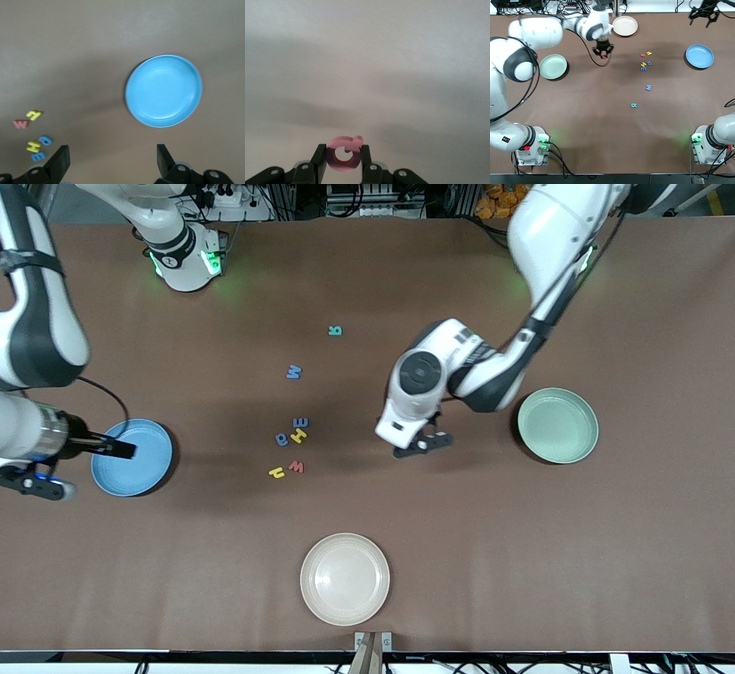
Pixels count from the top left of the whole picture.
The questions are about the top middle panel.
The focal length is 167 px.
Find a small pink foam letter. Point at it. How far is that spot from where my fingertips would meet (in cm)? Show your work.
Where the fingertips would meet: at (343, 158), depth ~ 16.4 cm
Small pink foam letter: at (342, 143), depth ~ 14.8 cm
Forward = object depth - fingertip depth = 14.8 - 16.4 = -1.6 cm
Right of the fingertips ~ 0.0 cm
Down from the fingertips ~ -2.0 cm
Total distance = sqrt(forward**2 + right**2 + down**2) = sqrt((-1.6)**2 + 0.0**2 + (-2.0)**2) = 2.6 cm
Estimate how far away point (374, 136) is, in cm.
25.2
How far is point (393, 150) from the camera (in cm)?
25.7
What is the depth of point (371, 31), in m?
0.212
